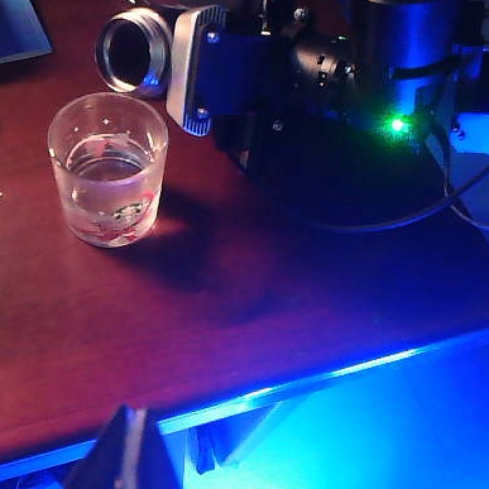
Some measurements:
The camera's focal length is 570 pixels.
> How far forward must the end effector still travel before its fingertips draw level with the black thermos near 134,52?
About 11.5 in.
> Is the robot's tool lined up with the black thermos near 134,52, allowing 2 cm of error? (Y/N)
N.
